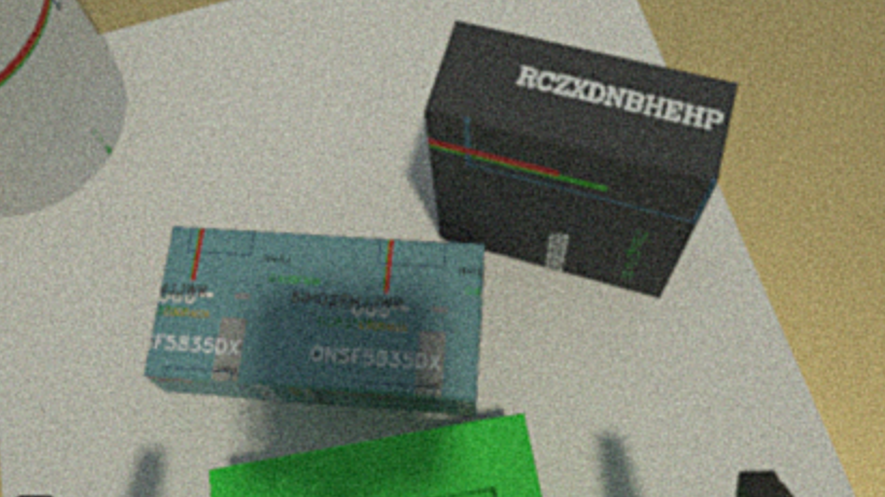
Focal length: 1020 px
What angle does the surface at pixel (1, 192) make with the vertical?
0°.
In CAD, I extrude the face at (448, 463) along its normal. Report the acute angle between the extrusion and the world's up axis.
0°.
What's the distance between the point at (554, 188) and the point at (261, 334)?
9 centimetres.
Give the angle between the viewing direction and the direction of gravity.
20°.
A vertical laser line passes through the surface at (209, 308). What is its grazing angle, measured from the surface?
90°.
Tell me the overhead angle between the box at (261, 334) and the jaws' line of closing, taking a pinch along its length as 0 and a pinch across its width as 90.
7°.
